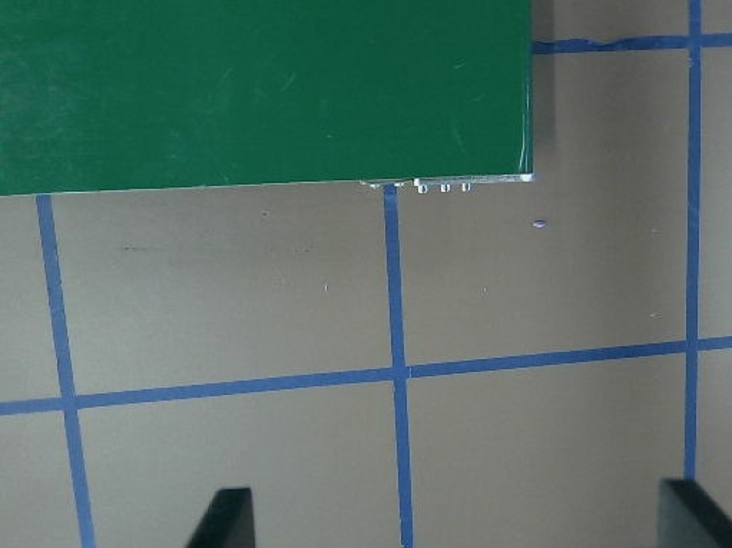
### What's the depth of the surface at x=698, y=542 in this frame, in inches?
That's 4.8 in.

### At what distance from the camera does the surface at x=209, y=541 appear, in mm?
I'd say 124 mm.

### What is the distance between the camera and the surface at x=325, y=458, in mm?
That's 525 mm.

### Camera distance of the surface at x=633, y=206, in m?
0.501 m, roughly.

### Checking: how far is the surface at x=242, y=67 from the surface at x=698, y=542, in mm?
Roughly 356 mm in a straight line.

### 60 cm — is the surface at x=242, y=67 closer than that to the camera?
yes

